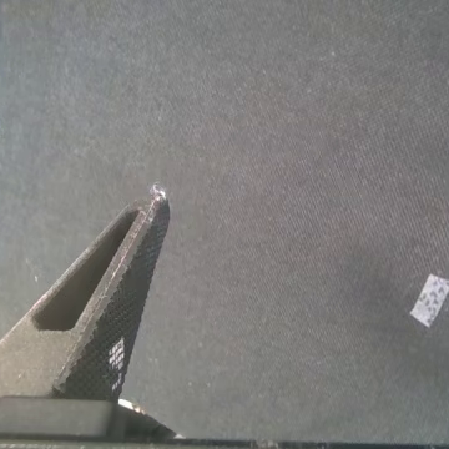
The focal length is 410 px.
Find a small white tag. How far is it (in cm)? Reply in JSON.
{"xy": [425, 311], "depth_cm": 23.5}
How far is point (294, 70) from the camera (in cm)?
21.8
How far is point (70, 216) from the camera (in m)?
0.281
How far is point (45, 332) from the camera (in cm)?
8.0
